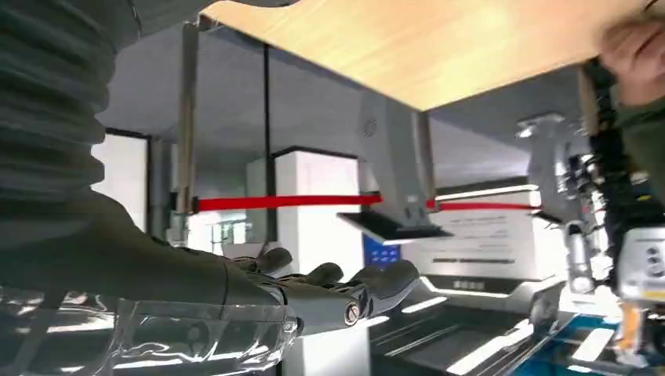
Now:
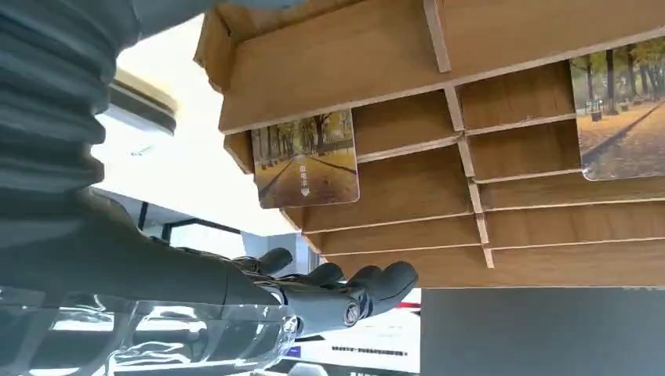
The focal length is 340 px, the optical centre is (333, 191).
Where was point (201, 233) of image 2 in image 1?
[304, 159]
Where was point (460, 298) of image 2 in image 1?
out of view
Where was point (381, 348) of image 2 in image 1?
[485, 258]
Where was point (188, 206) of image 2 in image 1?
[368, 71]
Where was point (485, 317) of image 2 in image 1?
out of view
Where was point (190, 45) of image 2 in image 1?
out of view
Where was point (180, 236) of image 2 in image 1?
[286, 165]
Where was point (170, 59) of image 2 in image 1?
out of view
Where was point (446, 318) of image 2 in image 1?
out of view
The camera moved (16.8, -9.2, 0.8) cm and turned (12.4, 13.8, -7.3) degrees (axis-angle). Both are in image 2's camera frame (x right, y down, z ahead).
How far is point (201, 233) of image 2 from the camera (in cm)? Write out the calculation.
Same point in image 1: (304, 159)
Lens distortion: small
With the camera's turn undone = (304, 159) rotated by (-12.4, -13.8, 7.3) degrees = (218, 224)
Shift in x = 218 - 201 = 17 px
Pixels from centre = 218 - 333 = -115 px
Depth = (focal length * move right - pixels from centre * move ahead) / shift = (340 * 16.8 - (-115) * 0.8) / 17 = (5712 - (-92)) / 17 = 5804 / 17 = 341.4 cm
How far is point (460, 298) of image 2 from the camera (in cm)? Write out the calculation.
Same point in image 1: out of view, so can't triangulate
Depth ~ 28.6 cm
